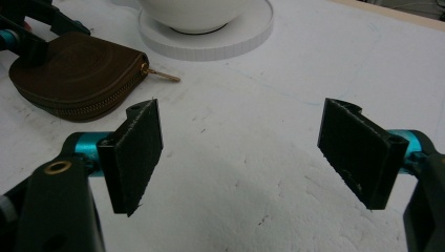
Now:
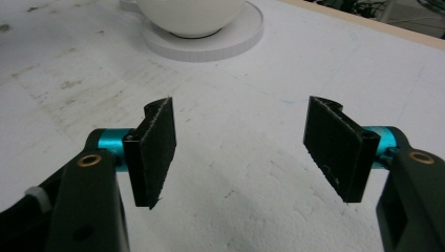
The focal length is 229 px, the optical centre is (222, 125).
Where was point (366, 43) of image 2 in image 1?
[387, 34]
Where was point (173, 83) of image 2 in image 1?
[180, 87]
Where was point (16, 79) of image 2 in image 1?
out of view
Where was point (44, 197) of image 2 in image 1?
on the gripper
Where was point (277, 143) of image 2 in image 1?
[309, 154]
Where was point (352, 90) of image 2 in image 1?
[381, 88]
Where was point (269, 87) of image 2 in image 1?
[289, 88]
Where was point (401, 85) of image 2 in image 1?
[434, 80]
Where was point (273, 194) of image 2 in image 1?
[314, 218]
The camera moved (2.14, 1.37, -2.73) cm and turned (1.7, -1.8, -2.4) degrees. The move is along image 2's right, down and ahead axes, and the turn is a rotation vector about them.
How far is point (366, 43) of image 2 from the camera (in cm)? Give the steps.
Match in image 1: (387, 34)
Lens distortion: small
With the camera's turn undone = (387, 34) rotated by (-1.7, 1.8, 2.4) degrees = (400, 47)
Disparity in x = 400 - 366 = 34 px
Pixels from centre = 400 - 222 = 178 px
Depth = (focal length × move right - pixels from centre × move ahead) / disparity = (229 × 2.14 - 178 × (-2.73)) / 34 = (490.06 - (-485.94)) / 34 = 976 / 34 = 28.7 cm
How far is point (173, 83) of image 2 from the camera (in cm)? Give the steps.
Match in image 1: (180, 87)
Lens distortion: small
With the camera's turn undone = (180, 87) rotated by (-1.7, 1.8, 2.4) degrees = (189, 93)
Disparity in x = 189 - 173 = 16 px
Pixels from centre = 189 - 222 = -33 px
Depth = (focal length × move right - pixels from centre × move ahead) / disparity = (229 × 2.14 - (-33) × (-2.73)) / 16 = (490.06 - 90.09) / 16 = 399.97 / 16 = 25.0 cm
